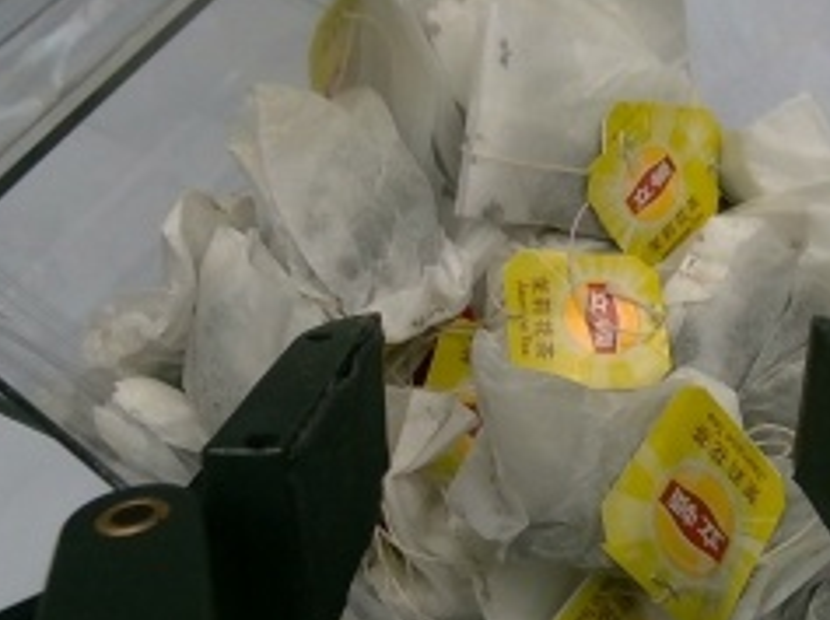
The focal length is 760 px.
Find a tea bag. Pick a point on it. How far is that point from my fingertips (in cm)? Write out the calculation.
Where the fingertips would meet: at (583, 376), depth ≈ 11.4 cm
Tea bag: at (138, 327), depth ≈ 15.3 cm
Forward = object depth - fingertip depth = 15.3 - 11.4 = 3.9 cm
Right of the fingertips ≈ -8.6 cm
Down from the fingertips ≈ -0.7 cm
Total distance = sqrt(forward^2 + right^2 + down^2) = sqrt(3.9^2 + (-8.6)^2 + (-0.7)^2) = 9.5 cm
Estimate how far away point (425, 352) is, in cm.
15.0
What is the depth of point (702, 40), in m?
0.243
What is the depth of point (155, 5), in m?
0.258
